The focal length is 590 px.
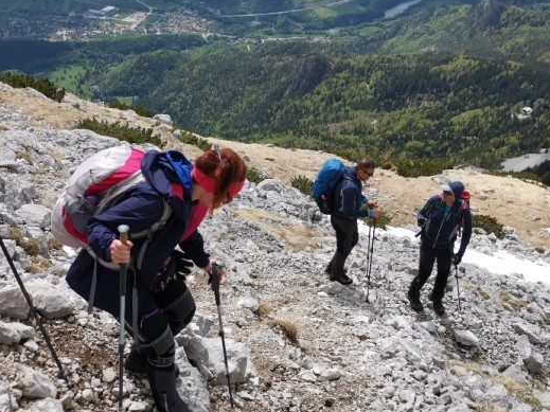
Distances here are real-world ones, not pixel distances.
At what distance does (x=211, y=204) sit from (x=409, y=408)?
4744 mm

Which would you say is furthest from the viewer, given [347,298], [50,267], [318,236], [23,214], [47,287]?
[318,236]

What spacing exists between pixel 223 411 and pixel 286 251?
325 inches

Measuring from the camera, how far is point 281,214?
18991 millimetres

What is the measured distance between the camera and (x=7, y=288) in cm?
654

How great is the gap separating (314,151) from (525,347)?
72.6 feet

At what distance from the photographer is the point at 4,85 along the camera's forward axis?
2496 centimetres

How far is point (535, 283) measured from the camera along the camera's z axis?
63.9ft

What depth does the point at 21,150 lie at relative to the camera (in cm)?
1512

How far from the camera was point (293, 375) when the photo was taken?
8134 millimetres

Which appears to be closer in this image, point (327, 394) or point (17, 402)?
point (17, 402)

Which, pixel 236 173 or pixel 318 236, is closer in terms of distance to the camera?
pixel 236 173

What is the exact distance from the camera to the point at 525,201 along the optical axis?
30.3 m

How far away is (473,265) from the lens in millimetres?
18714

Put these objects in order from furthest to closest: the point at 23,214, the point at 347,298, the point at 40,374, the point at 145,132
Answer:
the point at 145,132 → the point at 347,298 → the point at 23,214 → the point at 40,374

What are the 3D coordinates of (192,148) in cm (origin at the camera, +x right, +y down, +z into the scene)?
(-373, -256, 2610)

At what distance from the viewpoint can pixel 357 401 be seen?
7.91 metres

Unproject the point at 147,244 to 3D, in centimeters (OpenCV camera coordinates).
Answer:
(-105, 31, 476)

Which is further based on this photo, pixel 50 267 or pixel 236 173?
pixel 50 267

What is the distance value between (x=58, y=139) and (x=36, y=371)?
48.0 feet

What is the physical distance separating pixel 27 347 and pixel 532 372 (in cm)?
1038

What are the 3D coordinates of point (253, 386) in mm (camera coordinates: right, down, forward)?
(-285, 2283, 7517)

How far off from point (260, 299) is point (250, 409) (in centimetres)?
414
